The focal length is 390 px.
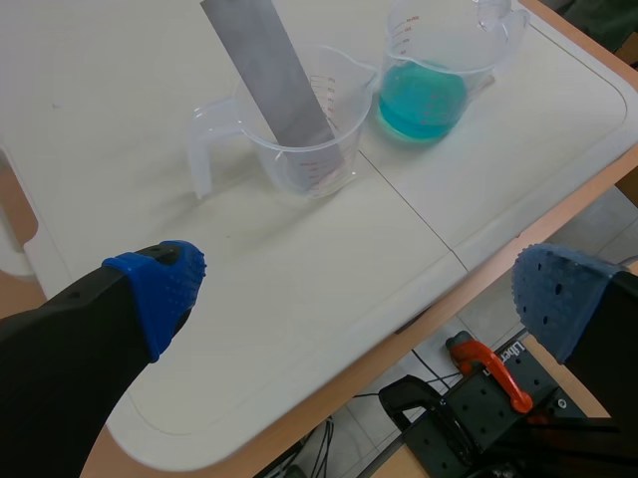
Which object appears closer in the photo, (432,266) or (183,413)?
(183,413)

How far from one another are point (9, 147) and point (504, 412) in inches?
22.57

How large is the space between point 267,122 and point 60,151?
0.206 m

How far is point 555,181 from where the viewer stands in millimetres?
351

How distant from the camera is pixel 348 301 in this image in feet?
0.985

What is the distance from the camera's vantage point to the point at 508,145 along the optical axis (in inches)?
14.40

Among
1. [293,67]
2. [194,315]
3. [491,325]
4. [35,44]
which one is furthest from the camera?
[491,325]

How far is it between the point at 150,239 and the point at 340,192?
0.161 m

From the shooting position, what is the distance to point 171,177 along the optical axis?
0.337m

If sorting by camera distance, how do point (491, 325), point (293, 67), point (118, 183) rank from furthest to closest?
point (491, 325) > point (118, 183) > point (293, 67)

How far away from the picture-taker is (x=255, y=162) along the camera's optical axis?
1.140 feet

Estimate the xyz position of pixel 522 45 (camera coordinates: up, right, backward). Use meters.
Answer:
(0.219, 0.217, -0.421)

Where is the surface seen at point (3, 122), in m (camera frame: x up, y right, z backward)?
(0.112, -0.289, -0.352)

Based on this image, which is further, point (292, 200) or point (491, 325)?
point (491, 325)

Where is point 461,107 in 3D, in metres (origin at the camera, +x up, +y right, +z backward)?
(0.120, 0.119, -0.335)

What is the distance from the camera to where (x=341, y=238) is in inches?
12.67

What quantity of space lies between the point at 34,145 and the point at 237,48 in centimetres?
23.9

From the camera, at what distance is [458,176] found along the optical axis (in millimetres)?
350

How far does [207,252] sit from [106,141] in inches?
5.83

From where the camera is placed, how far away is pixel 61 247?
1.005 feet

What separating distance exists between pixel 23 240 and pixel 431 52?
0.389m

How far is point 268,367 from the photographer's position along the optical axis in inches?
10.87
